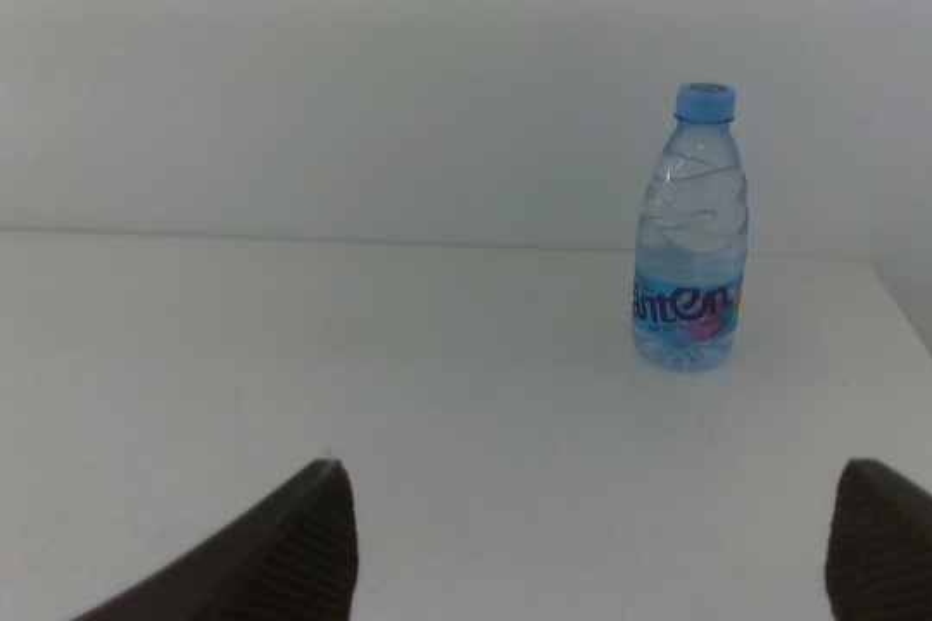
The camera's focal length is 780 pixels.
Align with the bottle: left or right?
Confirmed: right.
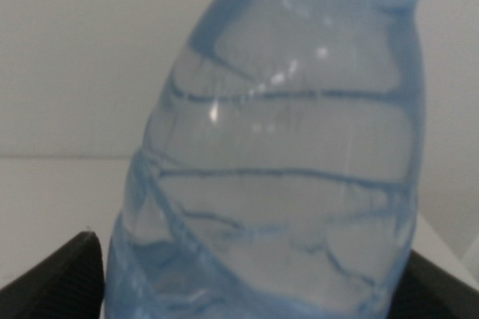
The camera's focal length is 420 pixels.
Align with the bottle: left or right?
Confirmed: right.
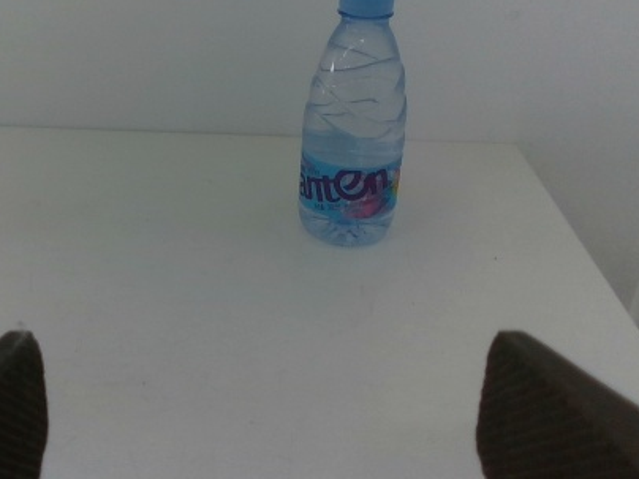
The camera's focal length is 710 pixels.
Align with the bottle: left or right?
Confirmed: right.
